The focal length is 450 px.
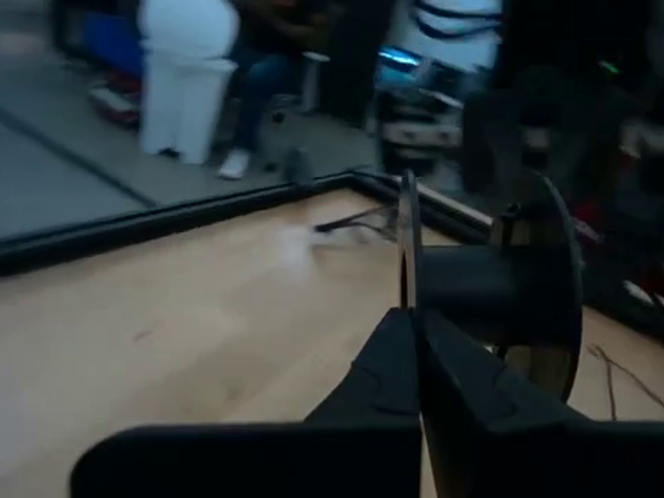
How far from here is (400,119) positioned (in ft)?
0.816

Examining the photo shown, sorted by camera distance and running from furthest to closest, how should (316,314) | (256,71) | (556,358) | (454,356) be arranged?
(256,71)
(316,314)
(556,358)
(454,356)

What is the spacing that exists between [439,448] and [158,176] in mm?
2565

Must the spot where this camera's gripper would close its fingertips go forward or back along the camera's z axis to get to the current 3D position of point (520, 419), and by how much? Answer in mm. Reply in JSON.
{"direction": "back", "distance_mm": 52}

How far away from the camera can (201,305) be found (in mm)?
333

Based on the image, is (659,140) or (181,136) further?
(181,136)

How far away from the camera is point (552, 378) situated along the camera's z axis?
0.362ft

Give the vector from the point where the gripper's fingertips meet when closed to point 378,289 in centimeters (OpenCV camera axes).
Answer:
(2.3, 1.9, 31.4)

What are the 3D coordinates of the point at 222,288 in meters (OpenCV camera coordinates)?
(-0.084, 0.031, 0.357)

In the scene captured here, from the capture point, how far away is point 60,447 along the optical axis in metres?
0.216

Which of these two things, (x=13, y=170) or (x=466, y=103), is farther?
(x=13, y=170)

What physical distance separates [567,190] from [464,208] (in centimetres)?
48.5

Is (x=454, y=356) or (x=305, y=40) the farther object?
(x=305, y=40)

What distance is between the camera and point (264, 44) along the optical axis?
2.654 metres

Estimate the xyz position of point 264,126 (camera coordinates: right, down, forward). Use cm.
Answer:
(-49.1, -91.6, 342.1)

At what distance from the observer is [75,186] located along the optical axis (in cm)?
209.8

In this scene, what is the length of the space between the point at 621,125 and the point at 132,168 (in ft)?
8.426

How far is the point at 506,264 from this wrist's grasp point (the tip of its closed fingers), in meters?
0.040

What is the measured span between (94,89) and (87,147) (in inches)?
31.97

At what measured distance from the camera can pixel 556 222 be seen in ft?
0.389

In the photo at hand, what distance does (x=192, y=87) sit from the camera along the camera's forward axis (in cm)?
250.4

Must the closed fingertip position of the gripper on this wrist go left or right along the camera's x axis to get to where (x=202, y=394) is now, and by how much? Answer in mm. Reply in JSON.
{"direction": "left", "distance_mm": 94}

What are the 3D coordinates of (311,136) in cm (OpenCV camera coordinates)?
(-15.0, -90.0, 361.8)

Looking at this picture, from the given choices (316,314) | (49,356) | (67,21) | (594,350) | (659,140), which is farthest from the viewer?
(67,21)

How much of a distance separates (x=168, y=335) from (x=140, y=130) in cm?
294.9

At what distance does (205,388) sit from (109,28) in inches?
126.84

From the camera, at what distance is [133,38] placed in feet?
9.031
